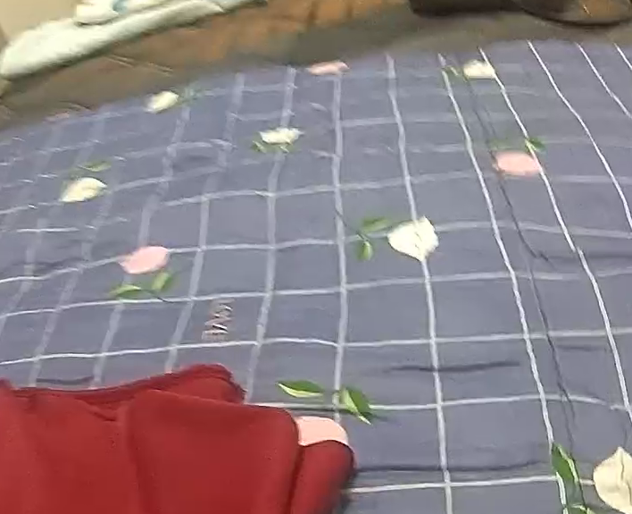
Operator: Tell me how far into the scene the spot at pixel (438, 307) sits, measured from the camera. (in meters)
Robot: About 0.504 m from the camera.
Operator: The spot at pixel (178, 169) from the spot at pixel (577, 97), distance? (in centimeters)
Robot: Around 46.3 cm.
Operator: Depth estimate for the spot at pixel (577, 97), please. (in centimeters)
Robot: Looks like 71.9 cm.
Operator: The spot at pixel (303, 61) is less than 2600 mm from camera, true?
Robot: Yes
